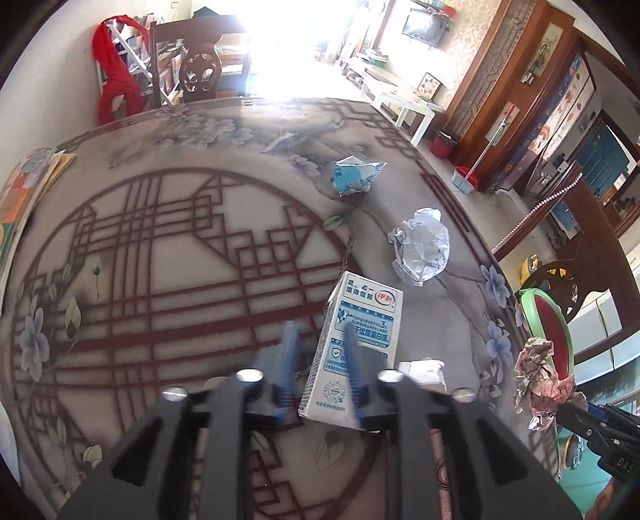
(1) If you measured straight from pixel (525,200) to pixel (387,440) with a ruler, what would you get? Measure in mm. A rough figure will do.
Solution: Straight line: 3654 mm.
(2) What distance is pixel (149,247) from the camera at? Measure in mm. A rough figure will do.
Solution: It's roughly 199 mm from the lens.
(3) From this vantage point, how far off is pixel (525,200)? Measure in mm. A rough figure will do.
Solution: Roughly 2366 mm from the viewpoint.
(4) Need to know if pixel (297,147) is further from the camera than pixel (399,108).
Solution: No.
